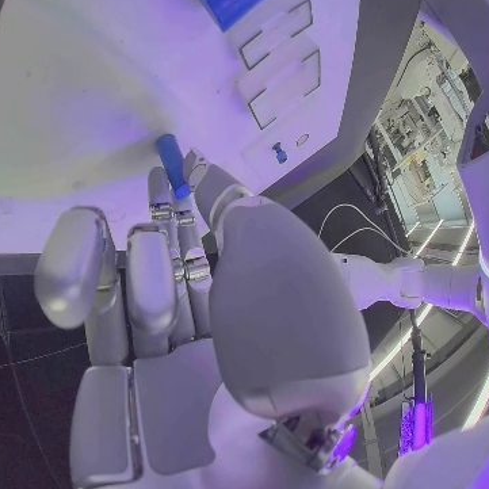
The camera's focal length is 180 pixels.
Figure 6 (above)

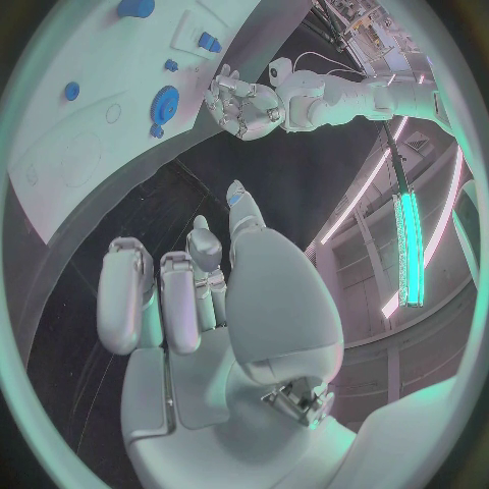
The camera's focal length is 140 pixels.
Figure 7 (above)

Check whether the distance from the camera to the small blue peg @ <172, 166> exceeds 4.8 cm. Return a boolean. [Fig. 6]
True
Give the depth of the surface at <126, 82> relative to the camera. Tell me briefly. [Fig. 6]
Around 7.9 cm.
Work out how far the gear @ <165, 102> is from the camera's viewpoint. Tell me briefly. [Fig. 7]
Roughly 16.5 cm.
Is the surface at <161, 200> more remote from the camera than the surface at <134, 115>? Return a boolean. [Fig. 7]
True
